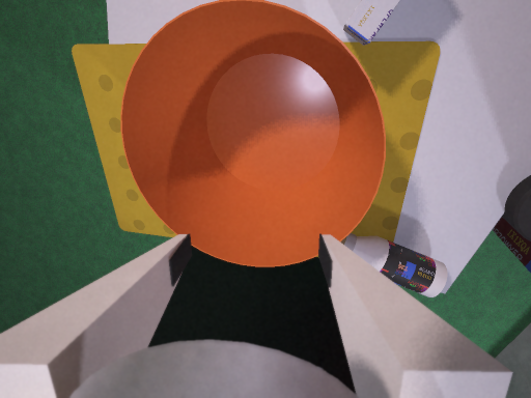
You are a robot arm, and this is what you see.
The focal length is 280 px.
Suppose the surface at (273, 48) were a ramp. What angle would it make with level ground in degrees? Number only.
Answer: 63
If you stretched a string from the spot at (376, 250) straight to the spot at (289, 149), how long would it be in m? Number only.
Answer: 0.165
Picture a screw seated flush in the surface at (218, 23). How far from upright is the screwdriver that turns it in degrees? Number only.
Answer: 79
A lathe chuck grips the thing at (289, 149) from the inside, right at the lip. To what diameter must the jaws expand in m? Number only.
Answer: 0.229
